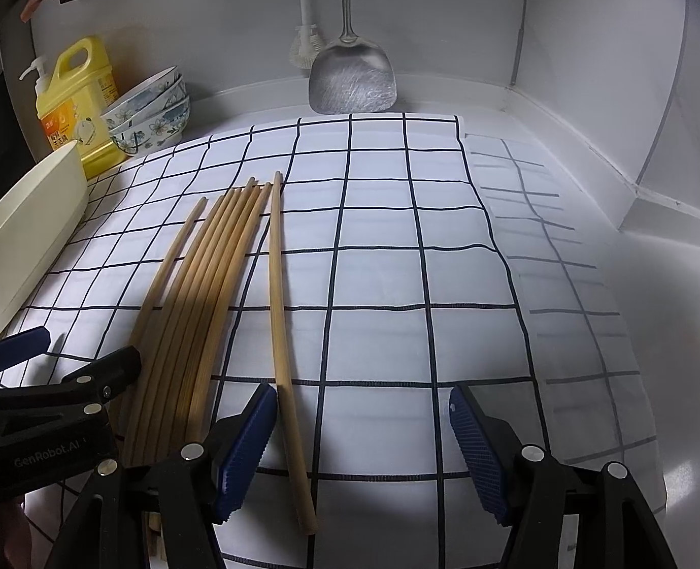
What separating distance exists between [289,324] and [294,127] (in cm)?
20.2

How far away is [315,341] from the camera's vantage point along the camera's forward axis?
0.14m

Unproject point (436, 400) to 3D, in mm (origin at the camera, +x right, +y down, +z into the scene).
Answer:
(35, 46, 116)

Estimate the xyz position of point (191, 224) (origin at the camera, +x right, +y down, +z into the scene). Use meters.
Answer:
(-0.115, -0.046, 0.204)

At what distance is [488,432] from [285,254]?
5.50 inches

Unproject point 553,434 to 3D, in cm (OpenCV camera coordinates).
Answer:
(8.5, 6.1, 9.9)

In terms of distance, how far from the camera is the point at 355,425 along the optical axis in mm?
113

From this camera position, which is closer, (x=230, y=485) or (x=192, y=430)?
(x=230, y=485)

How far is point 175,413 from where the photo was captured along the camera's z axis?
115 mm

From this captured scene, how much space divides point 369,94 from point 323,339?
27.8 cm

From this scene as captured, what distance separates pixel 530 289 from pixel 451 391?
8.0 cm

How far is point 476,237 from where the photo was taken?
6.85 inches

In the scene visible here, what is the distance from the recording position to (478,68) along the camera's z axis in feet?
1.08

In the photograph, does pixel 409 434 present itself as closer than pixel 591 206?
Yes

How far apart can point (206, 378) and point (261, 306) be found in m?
0.05

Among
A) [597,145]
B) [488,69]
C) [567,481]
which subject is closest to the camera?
[567,481]

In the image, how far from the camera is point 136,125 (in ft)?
0.88

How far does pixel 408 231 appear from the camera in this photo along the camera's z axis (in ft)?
0.59

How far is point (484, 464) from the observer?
0.07 m

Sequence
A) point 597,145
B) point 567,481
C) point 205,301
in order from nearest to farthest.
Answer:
point 567,481 → point 205,301 → point 597,145

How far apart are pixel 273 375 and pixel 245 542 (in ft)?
0.24

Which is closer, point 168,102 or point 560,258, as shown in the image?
point 560,258

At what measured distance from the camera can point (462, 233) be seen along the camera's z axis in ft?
0.58
